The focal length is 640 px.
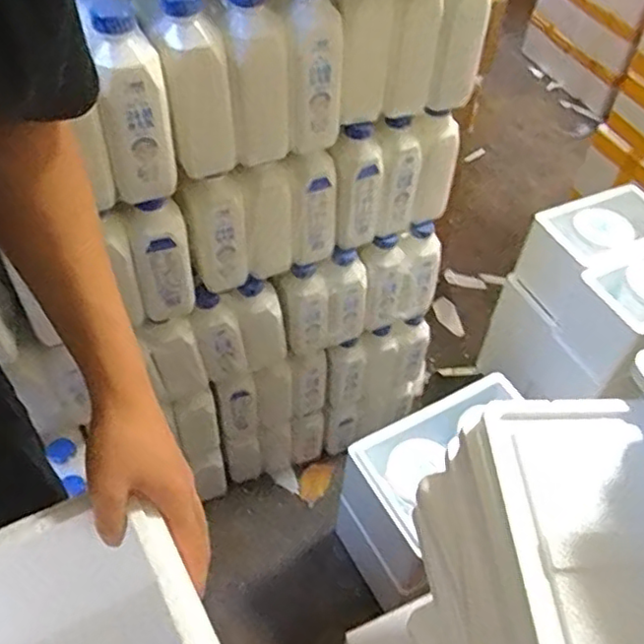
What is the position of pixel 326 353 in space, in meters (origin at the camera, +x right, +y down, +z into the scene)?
(0.009, 0.057, 1.154)

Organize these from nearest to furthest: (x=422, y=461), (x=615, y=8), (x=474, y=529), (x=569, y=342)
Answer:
(x=474, y=529)
(x=422, y=461)
(x=569, y=342)
(x=615, y=8)

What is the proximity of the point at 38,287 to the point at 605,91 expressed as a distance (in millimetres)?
2178

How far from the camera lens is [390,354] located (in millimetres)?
1221

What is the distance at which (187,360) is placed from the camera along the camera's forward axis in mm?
997

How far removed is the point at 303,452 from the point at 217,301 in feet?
1.765

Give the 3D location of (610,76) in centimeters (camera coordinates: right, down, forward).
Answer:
(92.5, -78.5, 205.7)

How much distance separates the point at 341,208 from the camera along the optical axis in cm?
94.9

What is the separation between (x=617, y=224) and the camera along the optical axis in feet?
4.181

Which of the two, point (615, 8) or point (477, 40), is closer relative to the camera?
point (477, 40)

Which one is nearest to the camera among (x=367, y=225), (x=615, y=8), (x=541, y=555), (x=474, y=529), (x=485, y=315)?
(x=541, y=555)

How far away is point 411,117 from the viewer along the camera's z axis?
0.908 metres

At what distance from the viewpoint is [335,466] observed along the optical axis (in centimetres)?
140.6

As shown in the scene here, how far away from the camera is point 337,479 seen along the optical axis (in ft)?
4.563

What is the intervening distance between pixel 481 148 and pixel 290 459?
1.373 meters

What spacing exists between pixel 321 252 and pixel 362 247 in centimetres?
9.4

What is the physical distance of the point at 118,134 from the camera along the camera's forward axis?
0.694 m

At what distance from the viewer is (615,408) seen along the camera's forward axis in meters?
0.462

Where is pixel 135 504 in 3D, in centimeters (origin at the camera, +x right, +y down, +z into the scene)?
(-13.2, 13.0, 45.2)

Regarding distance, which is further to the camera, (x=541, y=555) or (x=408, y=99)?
(x=408, y=99)

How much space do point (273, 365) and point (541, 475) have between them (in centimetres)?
73.8

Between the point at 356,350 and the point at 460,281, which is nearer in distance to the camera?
the point at 356,350

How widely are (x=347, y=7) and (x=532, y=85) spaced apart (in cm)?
195.9
